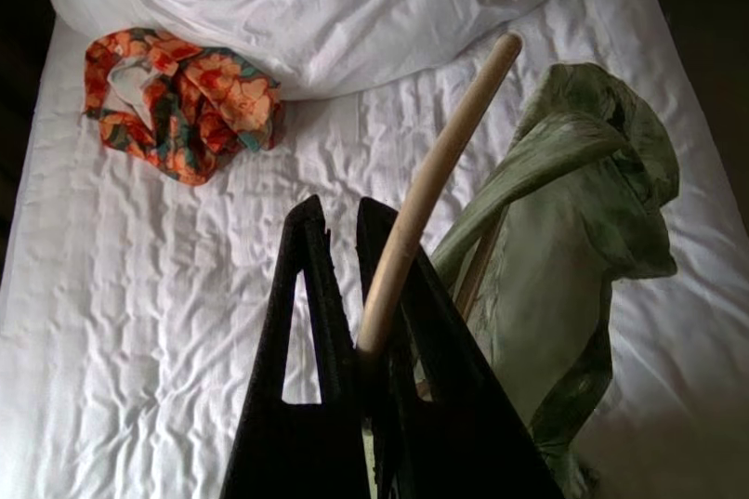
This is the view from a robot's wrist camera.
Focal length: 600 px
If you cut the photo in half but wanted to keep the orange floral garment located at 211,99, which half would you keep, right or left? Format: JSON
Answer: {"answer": "left"}
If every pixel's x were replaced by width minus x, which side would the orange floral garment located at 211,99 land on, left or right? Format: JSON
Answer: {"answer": "right"}
